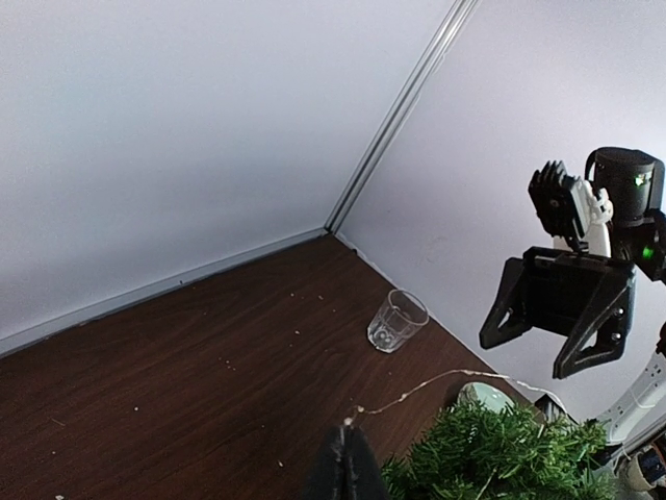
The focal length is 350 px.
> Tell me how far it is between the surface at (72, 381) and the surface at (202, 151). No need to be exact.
33 cm
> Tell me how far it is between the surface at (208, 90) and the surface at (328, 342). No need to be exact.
41 cm
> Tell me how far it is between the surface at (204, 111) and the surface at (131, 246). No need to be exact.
20 cm
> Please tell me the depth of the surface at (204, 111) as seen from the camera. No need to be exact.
37 cm
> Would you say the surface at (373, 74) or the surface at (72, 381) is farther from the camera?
The surface at (373, 74)
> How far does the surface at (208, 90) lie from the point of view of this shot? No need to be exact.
36 cm
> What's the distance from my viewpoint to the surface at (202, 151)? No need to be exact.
42 cm
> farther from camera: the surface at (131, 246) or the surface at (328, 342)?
The surface at (328, 342)
